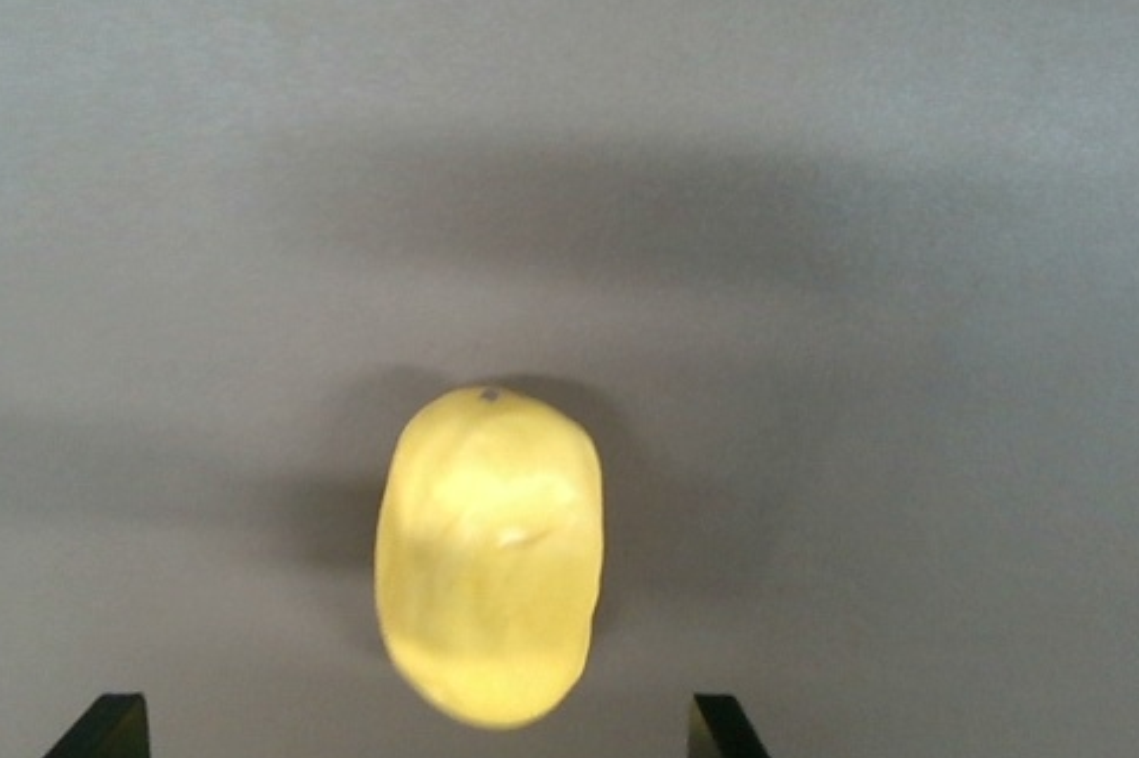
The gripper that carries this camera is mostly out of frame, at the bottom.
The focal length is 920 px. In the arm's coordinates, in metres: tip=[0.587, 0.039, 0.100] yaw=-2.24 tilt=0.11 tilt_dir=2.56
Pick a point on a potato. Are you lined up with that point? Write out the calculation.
Potato: at (488, 553)
Where the gripper would land: (432, 628)
Gap right in the picture ≈ 0.013 m
Gap up in the picture ≈ 0.021 m
Picture right, in the arm's axes = (cos(yaw), sin(yaw)) = (cos(-2.24), sin(-2.24)) = (-0.620, -0.784)
Picture up, in the arm's axes = (-sin(yaw), cos(yaw)) = (0.784, -0.620)
Move = gap right × picture right + gap up × picture up = 0.013 × (-0.620, -0.784) + 0.021 × (0.784, -0.620) = (0.008, -0.023) m
New position = tip + move = (0.587, 0.039) + (0.008, -0.023) = (0.595, 0.016) m
Distance to move = √(0.008² + (-0.023)²) = 0.024 m
Lined up (within 0.02 m)? 0.024 ≥ 0.02, so no
